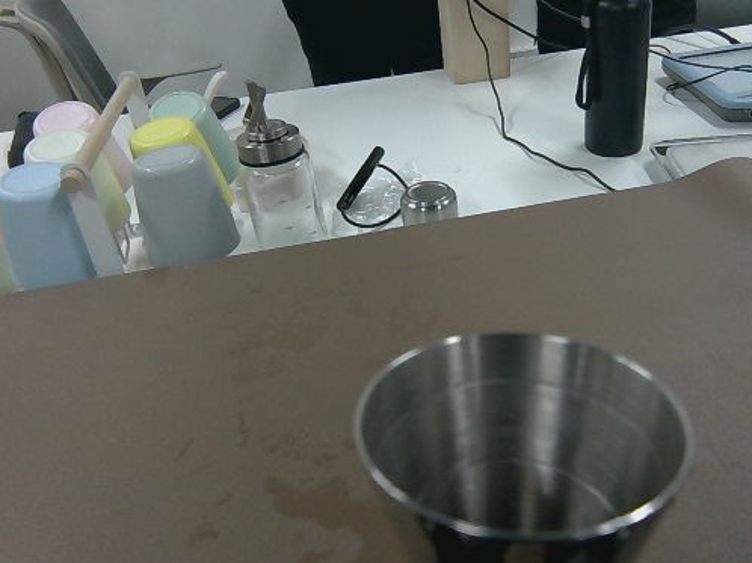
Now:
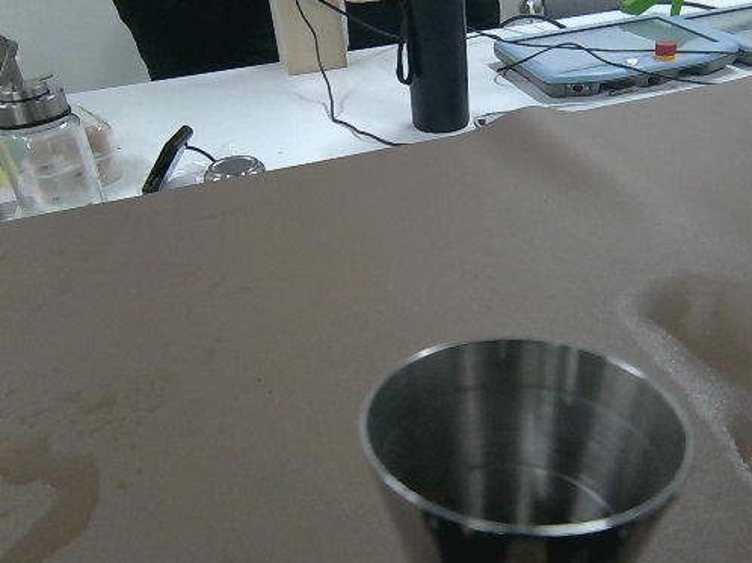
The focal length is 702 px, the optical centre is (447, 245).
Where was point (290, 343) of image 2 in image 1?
hidden
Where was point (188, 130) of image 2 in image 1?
[380, 151]
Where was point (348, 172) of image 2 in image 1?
[556, 221]
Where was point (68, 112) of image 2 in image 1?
[302, 150]
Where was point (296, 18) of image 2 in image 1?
[468, 31]
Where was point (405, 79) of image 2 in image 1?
[583, 104]
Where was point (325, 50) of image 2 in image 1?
[494, 61]
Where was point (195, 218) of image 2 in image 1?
[422, 262]
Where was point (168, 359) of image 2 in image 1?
hidden
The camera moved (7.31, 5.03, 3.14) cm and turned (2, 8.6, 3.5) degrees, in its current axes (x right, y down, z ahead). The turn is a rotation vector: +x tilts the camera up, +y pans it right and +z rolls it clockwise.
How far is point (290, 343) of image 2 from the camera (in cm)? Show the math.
Same point in image 1: hidden, so can't triangulate
Depth ≈ 33.8 cm
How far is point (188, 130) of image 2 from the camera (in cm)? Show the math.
Same point in image 1: (380, 151)
Lens distortion: small
Corrected for the turn = (380, 151) rotated by (-2, -8.6, -3.5) degrees = (267, 181)
Shift in x = 267 - 188 = 79 px
Pixels from centre = 267 - 447 = -180 px
Depth = (focal length × move right - pixels from centre × move ahead) / shift = (702 × 7.31 - (-180) × 3.14) / 79 = (5131.62 - (-565.2)) / 79 = 5696.82 / 79 = 72.1 cm
